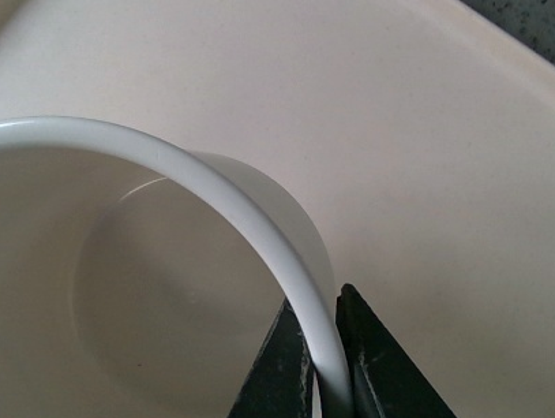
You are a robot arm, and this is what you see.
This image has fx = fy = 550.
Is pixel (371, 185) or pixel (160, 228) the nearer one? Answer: pixel (160, 228)
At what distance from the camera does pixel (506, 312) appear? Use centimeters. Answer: 21.2
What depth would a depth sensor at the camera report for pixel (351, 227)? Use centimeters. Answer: 21.8
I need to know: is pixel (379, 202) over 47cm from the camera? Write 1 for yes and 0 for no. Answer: 0
